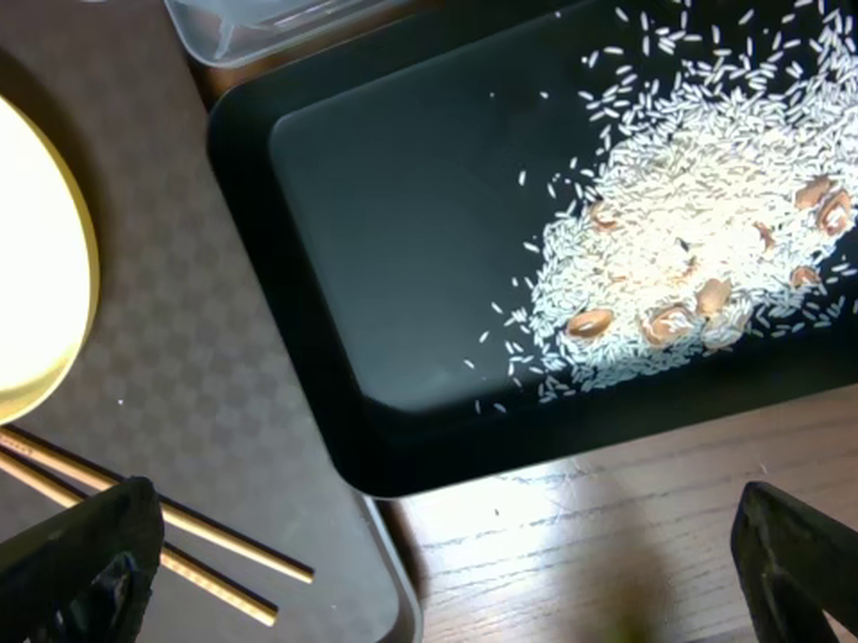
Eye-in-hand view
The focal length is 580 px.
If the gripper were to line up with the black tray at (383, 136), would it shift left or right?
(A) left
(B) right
(A)

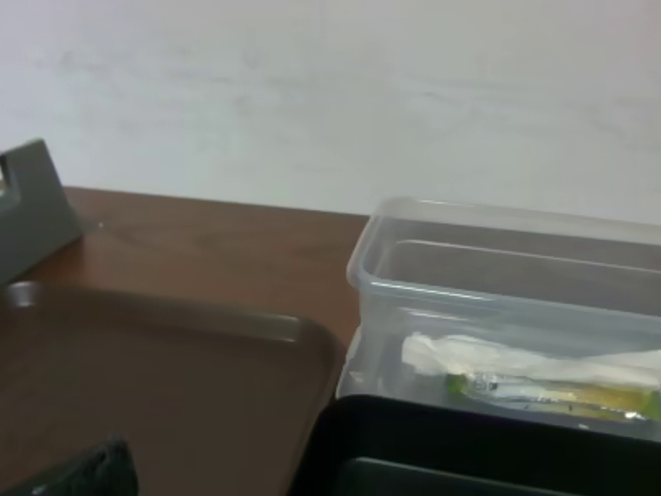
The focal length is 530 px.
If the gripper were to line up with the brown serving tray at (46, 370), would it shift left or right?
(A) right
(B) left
(B)

